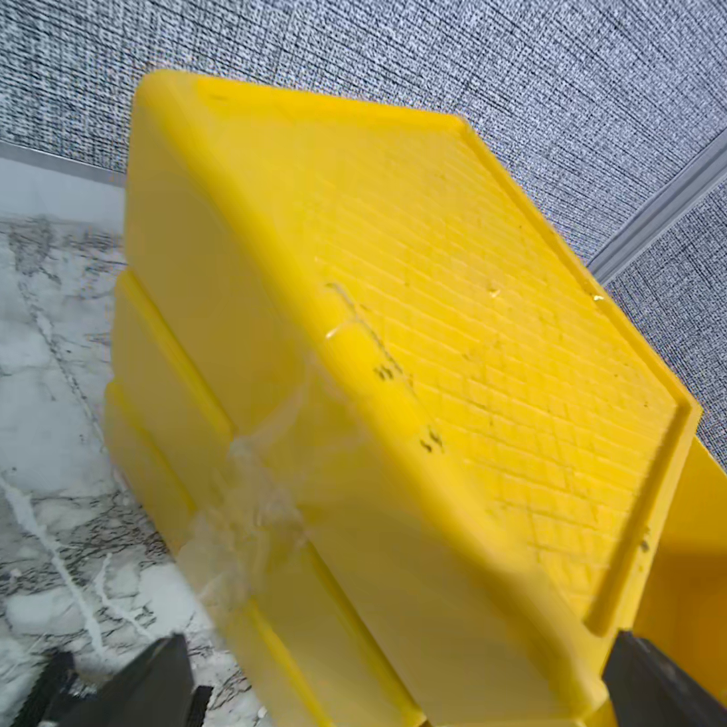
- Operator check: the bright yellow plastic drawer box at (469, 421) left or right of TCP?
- Right.
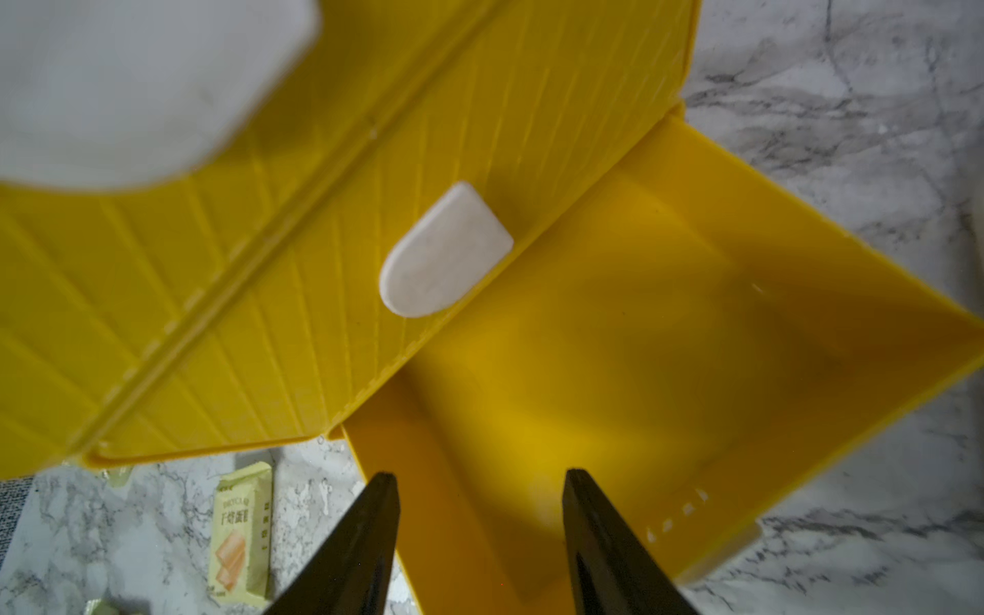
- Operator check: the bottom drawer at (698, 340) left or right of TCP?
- Right.
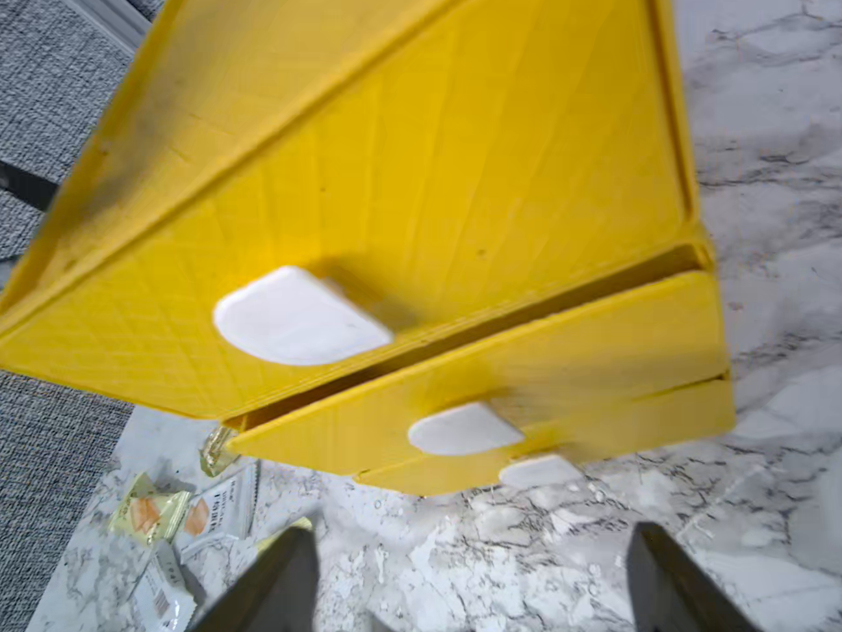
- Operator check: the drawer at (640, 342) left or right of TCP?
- Right.
